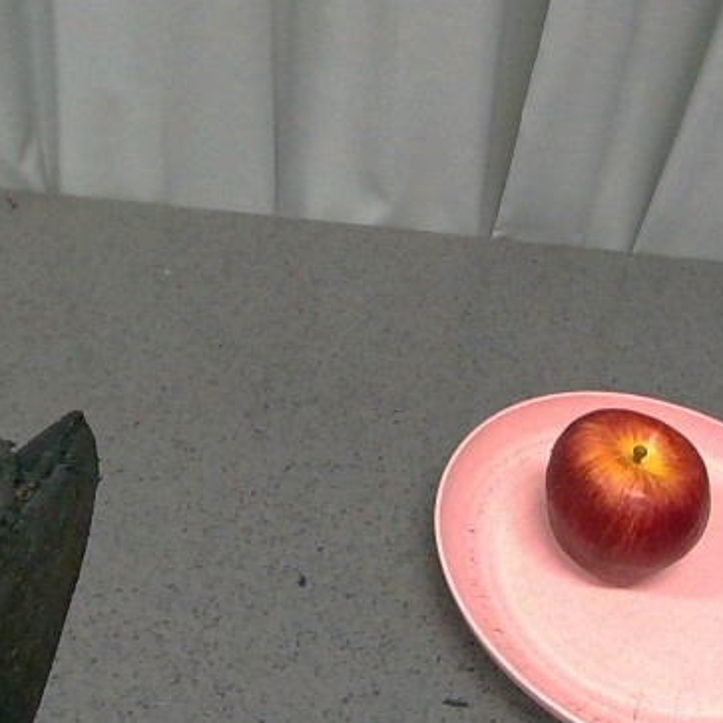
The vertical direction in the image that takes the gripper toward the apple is down.
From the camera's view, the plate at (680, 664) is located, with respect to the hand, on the right.
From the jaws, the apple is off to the right as seen in the photo.
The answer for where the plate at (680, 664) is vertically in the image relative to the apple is down.
